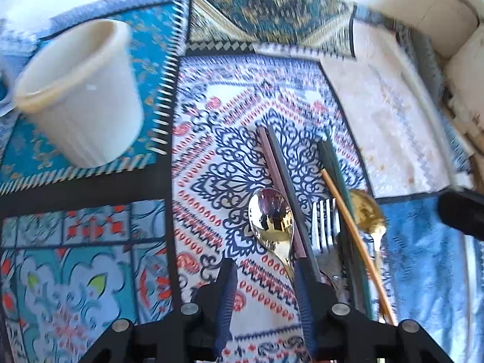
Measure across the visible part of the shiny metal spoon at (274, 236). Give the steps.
True size ≈ 2.6 cm
Opposite edges: (258, 241), (293, 232)
Size in the image = √((293 - 258)² + (241 - 232)²) = 36 px
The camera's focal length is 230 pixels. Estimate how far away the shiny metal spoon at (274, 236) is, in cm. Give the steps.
Depth = focal length × true size / size in the image = 230 × 2.6 / 36 = 16.6 cm
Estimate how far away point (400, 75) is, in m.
0.303
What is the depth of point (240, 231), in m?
0.166
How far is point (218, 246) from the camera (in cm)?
15.9
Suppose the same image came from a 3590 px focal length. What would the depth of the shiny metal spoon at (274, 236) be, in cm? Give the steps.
Depth = focal length × true size / size in the image = 3590 × 2.6 / 36 = 259.3 cm
